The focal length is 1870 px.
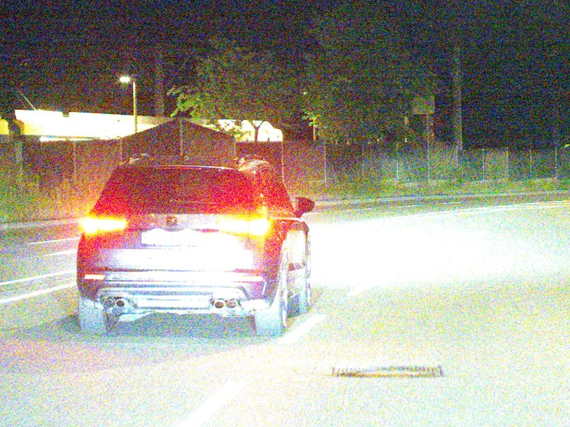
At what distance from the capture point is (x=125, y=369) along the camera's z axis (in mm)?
14159

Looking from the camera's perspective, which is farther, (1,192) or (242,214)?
(1,192)

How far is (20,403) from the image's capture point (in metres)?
12.3

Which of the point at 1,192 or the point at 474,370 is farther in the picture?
the point at 1,192

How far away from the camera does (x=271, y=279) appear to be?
1528cm

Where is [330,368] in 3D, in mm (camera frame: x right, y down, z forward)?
(348, 1173, 14197)

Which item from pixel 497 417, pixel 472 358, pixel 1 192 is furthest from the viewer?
pixel 1 192

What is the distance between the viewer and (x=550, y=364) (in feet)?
47.8

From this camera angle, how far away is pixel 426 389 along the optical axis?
1279cm

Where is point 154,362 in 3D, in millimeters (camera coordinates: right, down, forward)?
(-1018, 1152, 14632)

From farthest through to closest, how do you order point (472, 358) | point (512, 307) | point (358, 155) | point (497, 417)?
point (358, 155)
point (512, 307)
point (472, 358)
point (497, 417)

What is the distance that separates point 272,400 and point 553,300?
9.47m

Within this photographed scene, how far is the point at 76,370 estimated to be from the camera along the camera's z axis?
1407cm

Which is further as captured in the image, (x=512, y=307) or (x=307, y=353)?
(x=512, y=307)

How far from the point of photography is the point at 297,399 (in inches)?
489

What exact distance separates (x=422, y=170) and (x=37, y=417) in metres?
68.3

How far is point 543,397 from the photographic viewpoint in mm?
12471

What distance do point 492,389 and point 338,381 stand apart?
3.75 feet

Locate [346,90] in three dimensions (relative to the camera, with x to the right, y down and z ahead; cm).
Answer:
(226, -449, 6850)

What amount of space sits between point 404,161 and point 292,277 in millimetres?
61856

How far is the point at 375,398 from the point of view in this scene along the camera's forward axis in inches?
490

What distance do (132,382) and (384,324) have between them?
5.09 m

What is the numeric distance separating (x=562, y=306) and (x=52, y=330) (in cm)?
611
